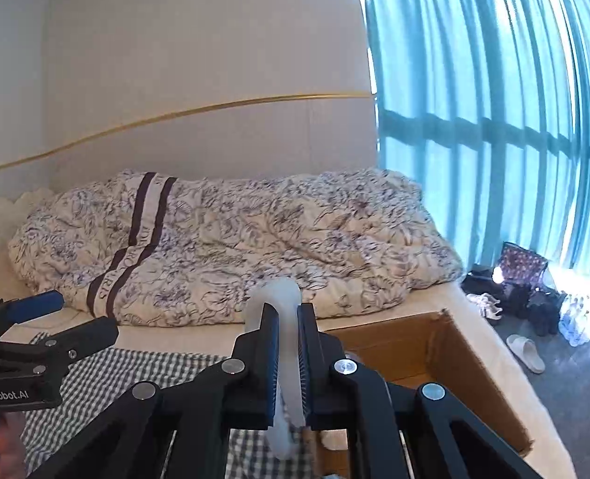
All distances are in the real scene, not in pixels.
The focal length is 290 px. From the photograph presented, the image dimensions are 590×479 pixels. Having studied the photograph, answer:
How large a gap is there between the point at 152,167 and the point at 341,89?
101.3 cm

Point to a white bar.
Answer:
(276, 296)

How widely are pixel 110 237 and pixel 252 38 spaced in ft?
3.526

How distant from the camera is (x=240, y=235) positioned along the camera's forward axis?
925 millimetres

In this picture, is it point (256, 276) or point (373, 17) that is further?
point (373, 17)

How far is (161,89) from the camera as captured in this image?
1201mm

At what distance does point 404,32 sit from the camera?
109.4cm

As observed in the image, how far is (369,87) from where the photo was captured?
1.181 meters

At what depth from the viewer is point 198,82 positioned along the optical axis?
3.901ft

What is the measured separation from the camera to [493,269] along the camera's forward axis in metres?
1.605

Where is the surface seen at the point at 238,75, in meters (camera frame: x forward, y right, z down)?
(1.176, -0.258, -0.767)

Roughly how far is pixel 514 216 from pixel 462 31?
3.870 ft

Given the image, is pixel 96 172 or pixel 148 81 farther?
pixel 96 172

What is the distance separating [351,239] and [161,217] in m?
0.705

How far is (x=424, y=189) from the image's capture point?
4.653ft

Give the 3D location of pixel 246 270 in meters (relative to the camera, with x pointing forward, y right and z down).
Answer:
(0.761, -0.129, 0.083)

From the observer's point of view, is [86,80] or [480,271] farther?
[480,271]

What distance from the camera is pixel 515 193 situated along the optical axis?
141.1cm
